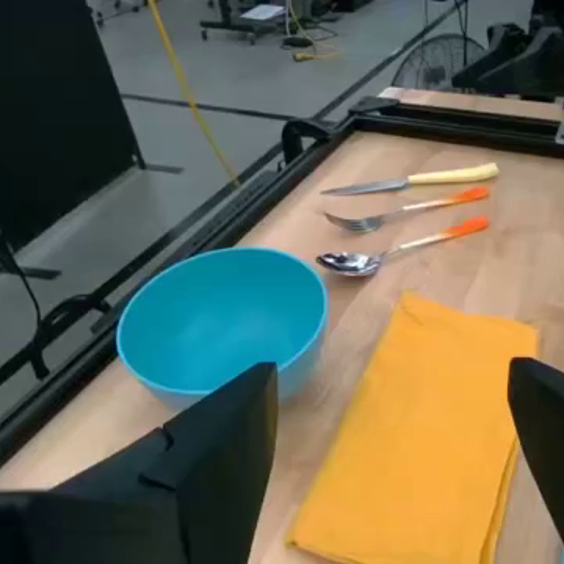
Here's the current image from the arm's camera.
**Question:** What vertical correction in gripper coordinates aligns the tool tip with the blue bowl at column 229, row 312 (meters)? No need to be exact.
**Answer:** The TCP, moving up or down in the gripper frame to center on the blue bowl at column 229, row 312, needs to go 0.11 m down.

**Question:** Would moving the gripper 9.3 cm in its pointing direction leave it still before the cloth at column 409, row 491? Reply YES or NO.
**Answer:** YES

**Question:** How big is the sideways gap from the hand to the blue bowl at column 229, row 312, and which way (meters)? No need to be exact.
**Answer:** Roughly 0.11 m left for the blue bowl at column 229, row 312.

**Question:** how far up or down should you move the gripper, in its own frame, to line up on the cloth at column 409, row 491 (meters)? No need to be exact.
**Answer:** In the gripper's own frame, the vertical correction needed to align with the cloth at column 409, row 491 is 0.17 m down.

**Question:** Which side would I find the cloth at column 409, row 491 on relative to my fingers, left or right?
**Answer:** From what I can see, right.

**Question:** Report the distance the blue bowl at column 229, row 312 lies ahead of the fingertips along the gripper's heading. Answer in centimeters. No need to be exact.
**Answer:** The blue bowl at column 229, row 312 is 30 cm ahead.

